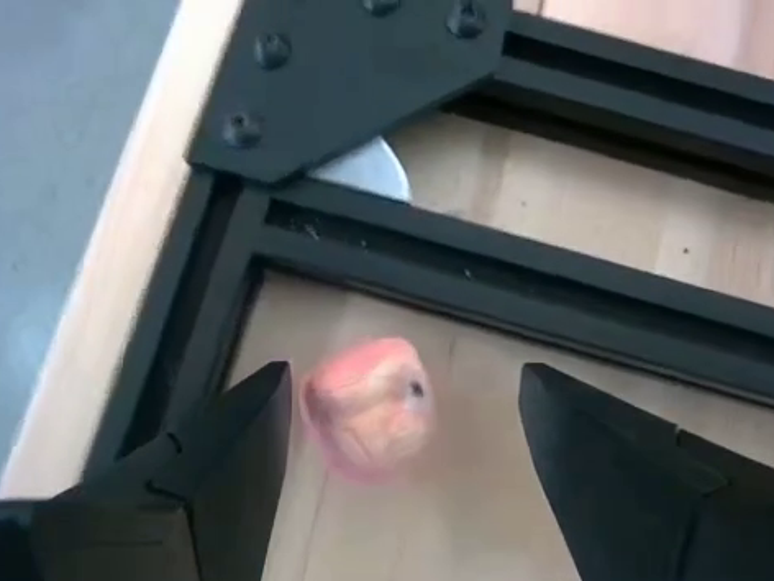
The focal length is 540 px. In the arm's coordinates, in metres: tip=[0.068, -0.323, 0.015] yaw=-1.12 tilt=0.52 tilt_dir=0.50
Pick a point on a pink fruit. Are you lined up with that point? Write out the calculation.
Pink fruit: at (368, 407)
Going straight down, the gripper lands at: (419, 386)
Offset right in the picture ~ -0.011 m
Offset up in the picture ~ -0.005 m
Picture right, in the arm's axes = (cos(yaw), sin(yaw)) = (cos(-1.12), sin(-1.12)) = (0.436, -0.900)
Picture up, in the arm's axes = (-sin(yaw), cos(yaw)) = (0.900, 0.436)
Move = offset right * picture right + offset up * picture up = -0.011 * (0.436, -0.900) + (-0.005) * (0.900, 0.436) = (-0.009, 0.008) m
Goal = tip + move = (0.068, -0.323) + (-0.009, 0.008) = (0.059, -0.315) m
Length of the move = sqrt((-0.009)**2 + 0.008**2) = 0.012 m
Lined up (within 0.02 m)? 0.012 < 0.02, so yes
